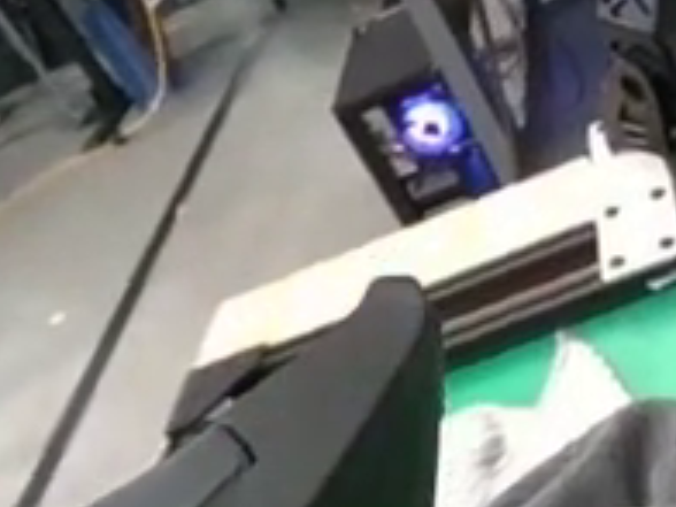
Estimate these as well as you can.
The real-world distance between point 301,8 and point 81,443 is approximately 8.9 feet.
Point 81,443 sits 9.2 feet from the camera.
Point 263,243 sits 10.4 feet from the camera.
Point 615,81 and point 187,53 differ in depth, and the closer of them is point 615,81.
